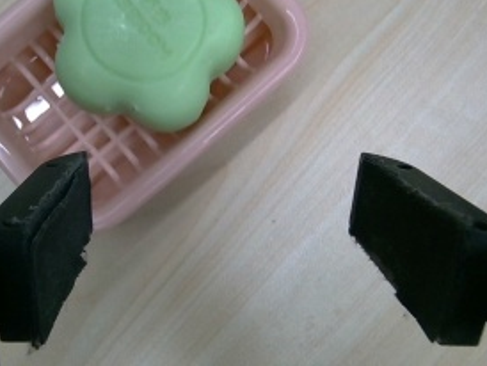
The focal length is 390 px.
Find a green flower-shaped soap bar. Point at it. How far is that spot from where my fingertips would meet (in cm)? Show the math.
Where the fingertips would meet: at (221, 178), depth ≈ 11.4 cm
Green flower-shaped soap bar: at (153, 23), depth ≈ 12.0 cm
Ahead = object depth - fingertip depth = 12.0 - 11.4 = 0.6 cm
Right of the fingertips ≈ -2.0 cm
Down from the fingertips ≈ -4.8 cm
Straight-line distance = √(ahead² + right² + down²) = √(0.6² + (-2.0)² + (-4.8)²) = 5.2 cm
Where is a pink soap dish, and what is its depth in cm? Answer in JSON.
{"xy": [15, 109], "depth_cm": 15.4}
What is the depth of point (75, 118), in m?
0.159
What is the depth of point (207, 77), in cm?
12.4
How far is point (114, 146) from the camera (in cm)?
15.7
